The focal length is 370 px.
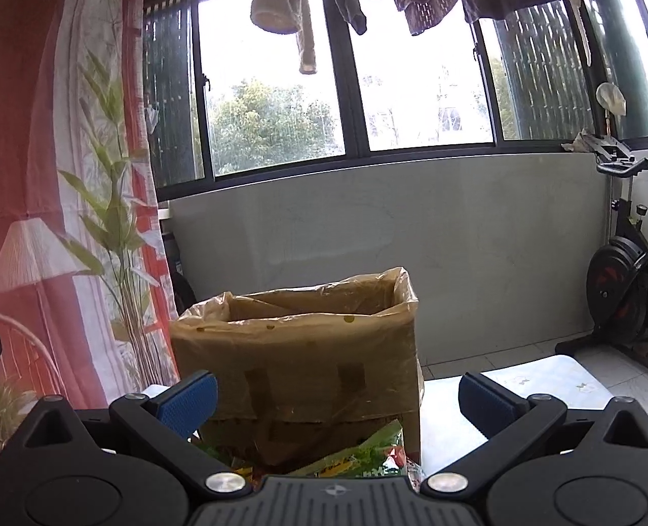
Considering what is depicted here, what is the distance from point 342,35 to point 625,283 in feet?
5.84

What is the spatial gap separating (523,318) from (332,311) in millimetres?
1528

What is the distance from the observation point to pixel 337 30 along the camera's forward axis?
167.1 cm

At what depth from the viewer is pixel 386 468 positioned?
29.5 centimetres

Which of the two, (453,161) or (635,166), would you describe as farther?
(453,161)

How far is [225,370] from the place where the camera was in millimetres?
427

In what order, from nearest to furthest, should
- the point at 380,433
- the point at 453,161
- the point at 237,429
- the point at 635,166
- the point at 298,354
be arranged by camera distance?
the point at 380,433
the point at 298,354
the point at 237,429
the point at 635,166
the point at 453,161

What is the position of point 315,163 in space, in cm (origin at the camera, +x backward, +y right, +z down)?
(-176.6, -4.0, -47.5)

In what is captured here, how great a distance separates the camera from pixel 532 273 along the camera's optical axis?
168.7 cm

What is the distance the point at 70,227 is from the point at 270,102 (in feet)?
4.34

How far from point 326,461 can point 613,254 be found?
5.419 ft

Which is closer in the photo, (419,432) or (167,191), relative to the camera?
(419,432)

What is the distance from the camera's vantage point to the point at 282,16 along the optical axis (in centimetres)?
95.8

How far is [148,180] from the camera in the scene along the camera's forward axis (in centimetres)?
97.7

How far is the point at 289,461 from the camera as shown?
38.6 cm

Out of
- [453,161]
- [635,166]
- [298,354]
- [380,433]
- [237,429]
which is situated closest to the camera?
[380,433]

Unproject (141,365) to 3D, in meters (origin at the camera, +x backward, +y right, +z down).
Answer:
(-0.847, -0.462, 0.251)

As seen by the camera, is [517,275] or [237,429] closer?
[237,429]

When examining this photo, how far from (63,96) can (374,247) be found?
1363 mm

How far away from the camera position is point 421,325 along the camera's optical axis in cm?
174.5

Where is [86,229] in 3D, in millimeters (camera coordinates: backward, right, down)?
(-717, -525, -80)

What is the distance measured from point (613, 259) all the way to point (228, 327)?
1.68 m

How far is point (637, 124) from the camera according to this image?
1.40 meters
